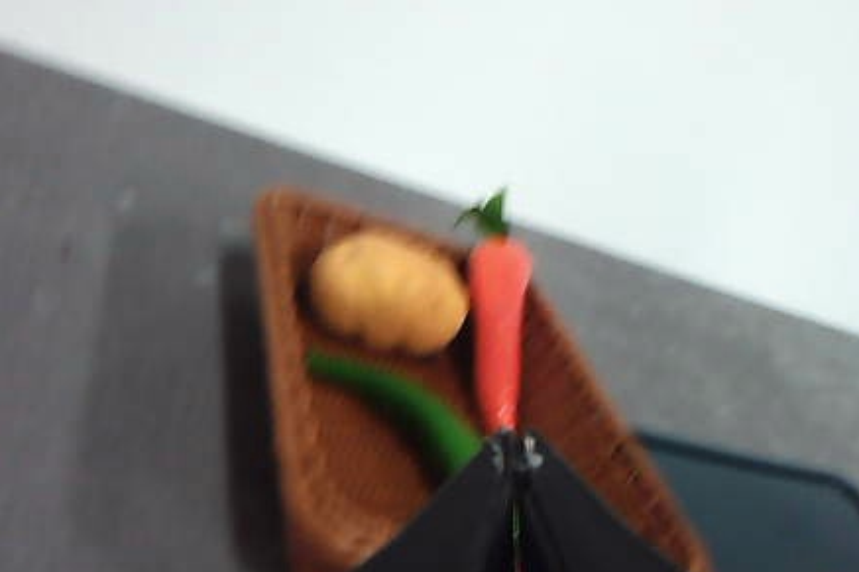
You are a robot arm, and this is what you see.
the pepper at pixel (x=398, y=407) forward separation from fingertips along the tool axis	28 centimetres
